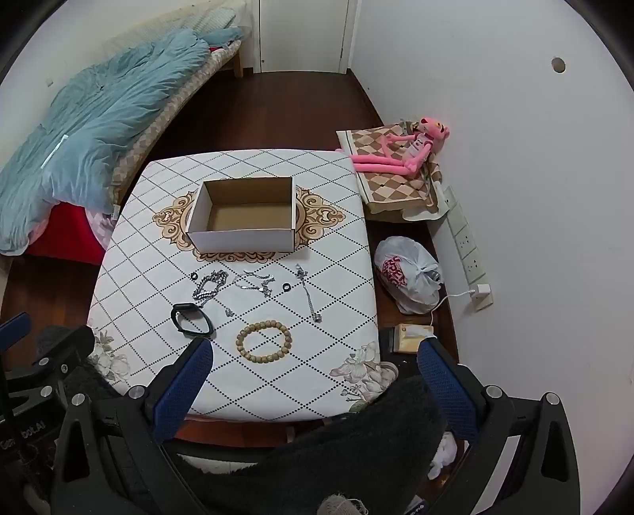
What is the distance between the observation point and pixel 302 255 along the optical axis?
1.421ft

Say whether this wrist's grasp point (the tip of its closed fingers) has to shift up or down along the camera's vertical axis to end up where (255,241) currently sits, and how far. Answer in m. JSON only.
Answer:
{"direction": "up", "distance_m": 0.082}

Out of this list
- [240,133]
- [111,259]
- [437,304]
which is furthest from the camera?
[240,133]

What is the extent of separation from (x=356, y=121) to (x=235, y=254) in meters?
1.469

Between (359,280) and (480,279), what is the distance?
0.476 meters

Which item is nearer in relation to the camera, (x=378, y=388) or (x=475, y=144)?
(x=378, y=388)

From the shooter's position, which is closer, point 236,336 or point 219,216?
point 236,336

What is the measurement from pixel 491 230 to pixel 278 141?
1185 mm

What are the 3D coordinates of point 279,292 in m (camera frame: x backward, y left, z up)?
(-0.399, 0.059, -0.038)

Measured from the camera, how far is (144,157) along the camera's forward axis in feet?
2.218

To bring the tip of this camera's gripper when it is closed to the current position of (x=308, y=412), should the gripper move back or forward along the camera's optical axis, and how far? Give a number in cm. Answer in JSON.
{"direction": "forward", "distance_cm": 19.0}

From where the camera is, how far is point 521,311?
0.452 meters

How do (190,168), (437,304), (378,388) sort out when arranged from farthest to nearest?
(437,304) > (190,168) > (378,388)

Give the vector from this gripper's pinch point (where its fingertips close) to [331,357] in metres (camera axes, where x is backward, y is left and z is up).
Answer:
(-0.229, -0.023, -0.098)

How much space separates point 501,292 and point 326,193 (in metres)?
0.543

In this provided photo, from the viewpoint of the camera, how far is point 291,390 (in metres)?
0.332

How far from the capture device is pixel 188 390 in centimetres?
7.9

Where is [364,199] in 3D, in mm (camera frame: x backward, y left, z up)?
(-816, -173, 243)

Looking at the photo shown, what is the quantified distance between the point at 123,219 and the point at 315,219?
0.458m

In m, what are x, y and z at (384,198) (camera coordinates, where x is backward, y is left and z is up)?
(-0.821, -0.245, 0.252)

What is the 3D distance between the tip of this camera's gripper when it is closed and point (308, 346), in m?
0.249

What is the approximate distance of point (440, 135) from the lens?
71.3 centimetres

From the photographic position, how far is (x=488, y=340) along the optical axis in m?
0.575

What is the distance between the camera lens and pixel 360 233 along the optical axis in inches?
18.23

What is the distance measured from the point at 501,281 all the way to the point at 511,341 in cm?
16.8

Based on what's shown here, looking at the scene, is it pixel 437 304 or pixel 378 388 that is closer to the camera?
pixel 378 388

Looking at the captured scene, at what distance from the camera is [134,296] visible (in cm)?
37.0
